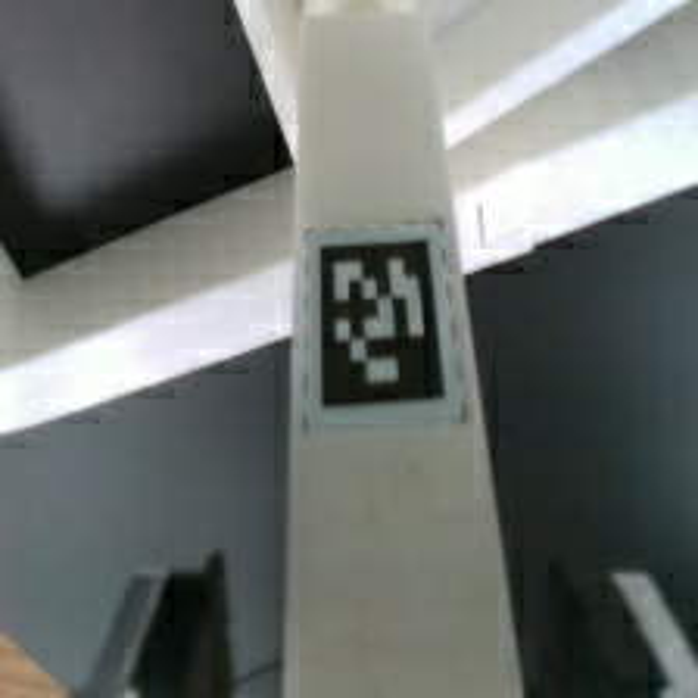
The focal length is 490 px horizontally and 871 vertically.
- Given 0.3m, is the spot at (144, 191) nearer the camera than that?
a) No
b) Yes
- b) Yes
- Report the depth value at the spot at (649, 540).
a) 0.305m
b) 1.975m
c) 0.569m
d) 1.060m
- a) 0.305m
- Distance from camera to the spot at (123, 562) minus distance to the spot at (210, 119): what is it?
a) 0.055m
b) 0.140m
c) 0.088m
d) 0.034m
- b) 0.140m
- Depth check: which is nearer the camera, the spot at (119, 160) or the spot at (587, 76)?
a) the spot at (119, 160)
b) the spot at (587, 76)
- b) the spot at (587, 76)
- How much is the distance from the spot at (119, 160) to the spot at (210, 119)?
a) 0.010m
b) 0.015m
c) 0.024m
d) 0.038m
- d) 0.038m
